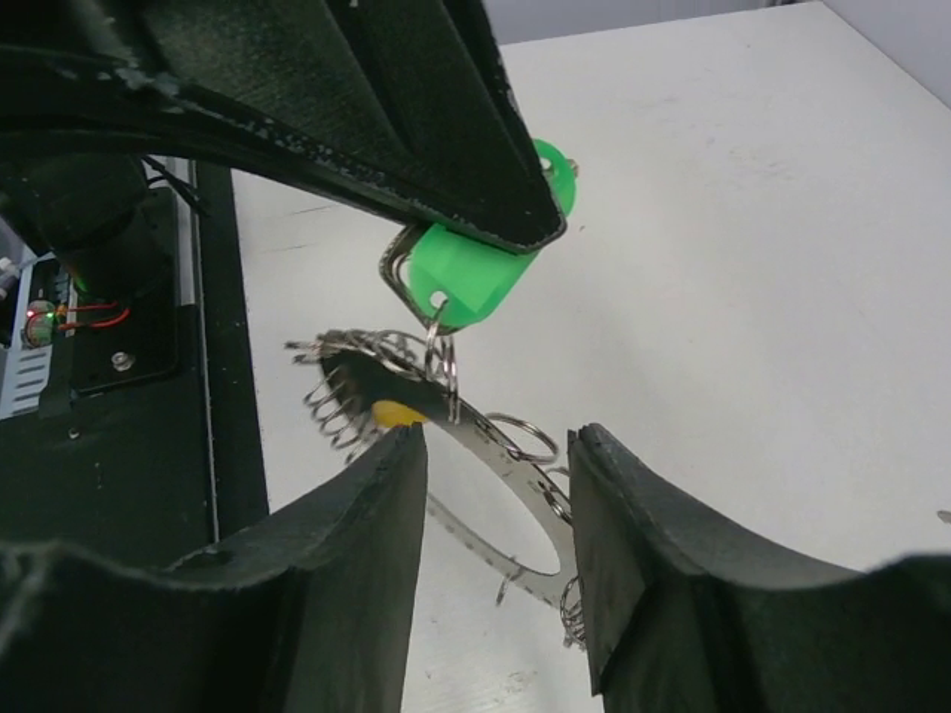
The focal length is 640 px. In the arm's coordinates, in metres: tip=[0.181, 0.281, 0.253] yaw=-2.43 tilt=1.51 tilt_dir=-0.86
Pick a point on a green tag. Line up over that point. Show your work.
Green tag: pixel (468, 271)
Going straight down, the gripper lands at: (497, 660)
Offset right in the picture ~ -0.007 m
Offset up in the picture ~ 0.027 m
Picture right, in the arm's axes = (cos(yaw), sin(yaw)) = (cos(-2.43), sin(-2.43)) = (-0.757, -0.653)
Picture up, in the arm's axes = (-sin(yaw), cos(yaw)) = (0.653, -0.757)
Move = offset right * picture right + offset up * picture up = -0.007 * (-0.757, -0.653) + 0.027 * (0.653, -0.757) = (0.023, -0.016) m
Goal = tip + move = (0.181, 0.281) + (0.023, -0.016) = (0.204, 0.265) m
Length of the move = sqrt(0.023**2 + (-0.016)**2) = 0.028 m
Lined up to begin with (within 0.02 m)? 0.028 >= 0.02, so no
